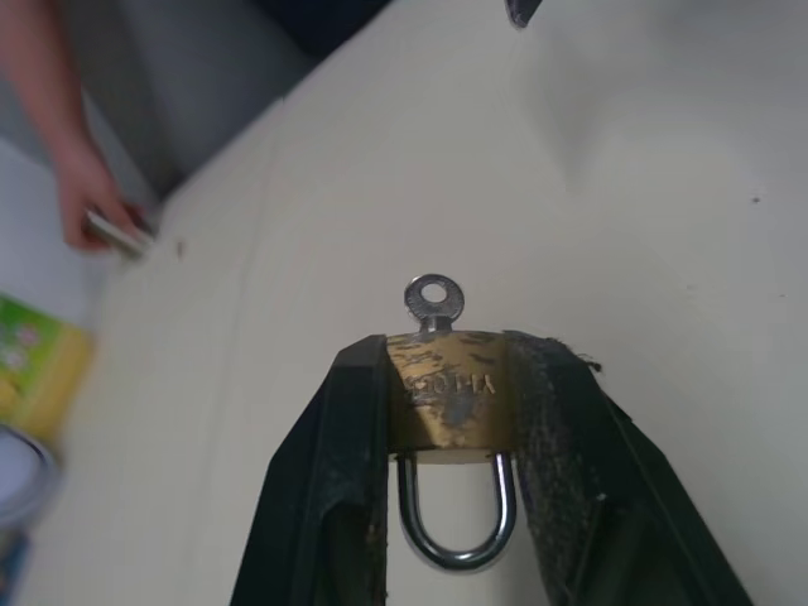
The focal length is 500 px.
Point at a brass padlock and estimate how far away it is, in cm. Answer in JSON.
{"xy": [452, 407], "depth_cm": 8.5}
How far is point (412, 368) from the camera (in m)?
0.09
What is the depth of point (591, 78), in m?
0.23
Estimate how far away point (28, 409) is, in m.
0.49
